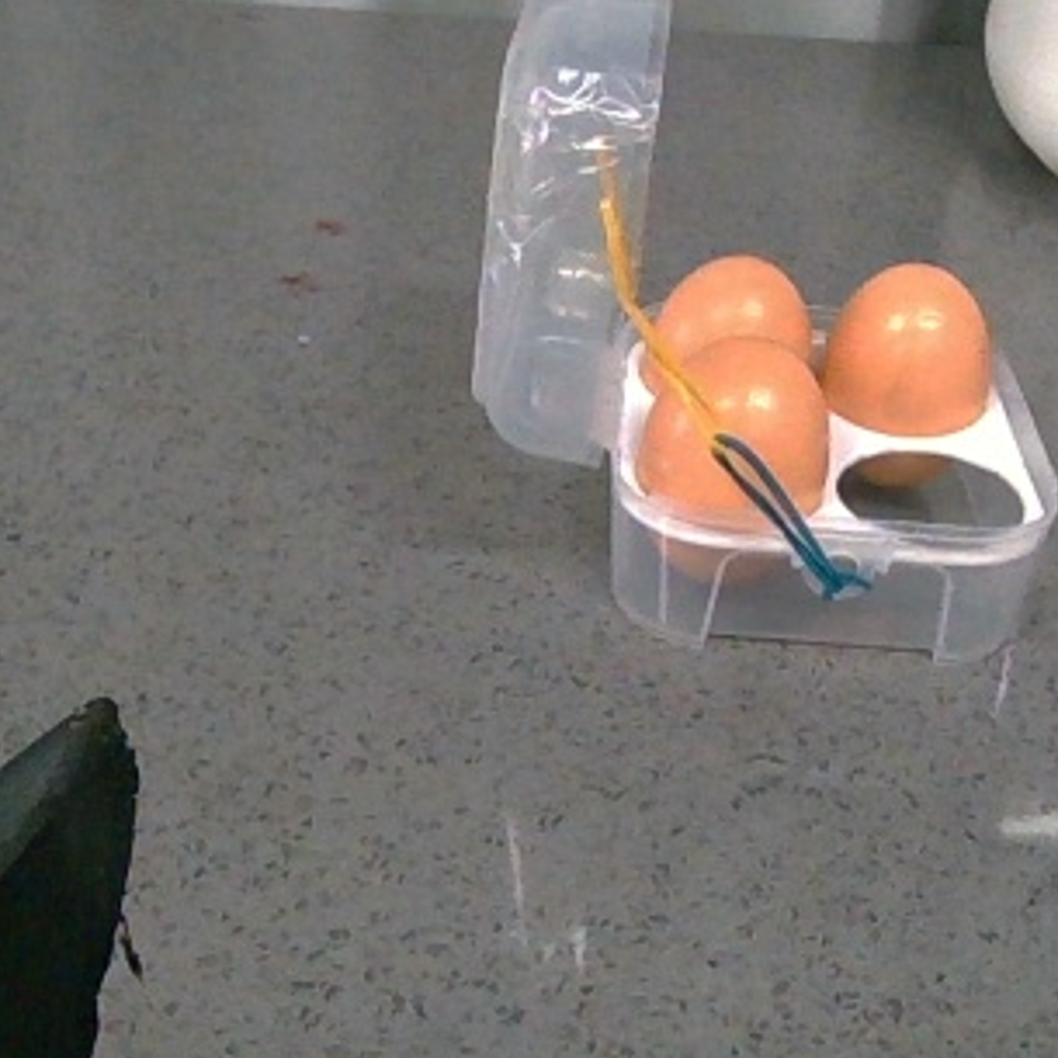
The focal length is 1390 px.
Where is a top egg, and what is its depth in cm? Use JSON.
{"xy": [910, 345], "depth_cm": 33.2}
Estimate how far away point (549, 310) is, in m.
0.297
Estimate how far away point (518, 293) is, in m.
0.294
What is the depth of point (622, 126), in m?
0.277
